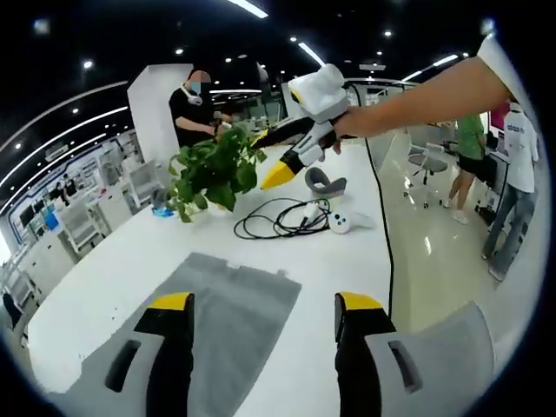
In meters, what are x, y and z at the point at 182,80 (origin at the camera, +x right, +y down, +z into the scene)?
(-1.742, -2.514, 2.538)

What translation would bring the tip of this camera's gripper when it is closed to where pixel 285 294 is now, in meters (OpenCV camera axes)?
(0.028, 0.119, 0.228)

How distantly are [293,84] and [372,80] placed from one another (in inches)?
264.20

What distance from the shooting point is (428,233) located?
4.539 ft

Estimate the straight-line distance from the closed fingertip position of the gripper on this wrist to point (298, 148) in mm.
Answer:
181

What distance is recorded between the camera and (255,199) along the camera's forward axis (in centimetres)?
74.9

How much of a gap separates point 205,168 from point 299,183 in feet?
1.427

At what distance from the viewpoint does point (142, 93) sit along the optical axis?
2.232 metres

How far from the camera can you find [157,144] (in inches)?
105.55

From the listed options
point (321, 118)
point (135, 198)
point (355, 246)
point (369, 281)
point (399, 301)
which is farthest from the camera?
point (135, 198)

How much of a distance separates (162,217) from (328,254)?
2.428 feet

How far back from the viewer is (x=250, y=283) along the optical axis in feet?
1.278

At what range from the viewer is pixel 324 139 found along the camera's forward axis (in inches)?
9.19

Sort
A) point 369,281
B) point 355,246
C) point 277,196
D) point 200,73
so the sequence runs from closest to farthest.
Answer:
point 369,281 → point 355,246 → point 277,196 → point 200,73

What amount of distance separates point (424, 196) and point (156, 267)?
2.838m

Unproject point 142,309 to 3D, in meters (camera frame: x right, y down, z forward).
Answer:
(-0.333, 0.249, 0.329)

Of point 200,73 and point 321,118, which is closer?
point 321,118

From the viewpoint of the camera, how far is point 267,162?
1208 mm

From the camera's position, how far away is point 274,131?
0.311 metres

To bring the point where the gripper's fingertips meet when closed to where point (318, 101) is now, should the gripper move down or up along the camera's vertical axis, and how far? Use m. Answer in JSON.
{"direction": "up", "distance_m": 0.196}

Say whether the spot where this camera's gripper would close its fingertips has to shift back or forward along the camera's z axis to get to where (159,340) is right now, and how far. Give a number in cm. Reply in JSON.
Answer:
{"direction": "back", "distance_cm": 7.1}

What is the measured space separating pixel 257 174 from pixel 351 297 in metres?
0.977

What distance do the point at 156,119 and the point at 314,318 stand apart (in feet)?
11.356

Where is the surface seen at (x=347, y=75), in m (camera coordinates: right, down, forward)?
(2.444, -4.498, 4.466)

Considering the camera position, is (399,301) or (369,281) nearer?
(369,281)

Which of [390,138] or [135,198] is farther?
[135,198]

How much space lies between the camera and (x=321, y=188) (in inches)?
24.08
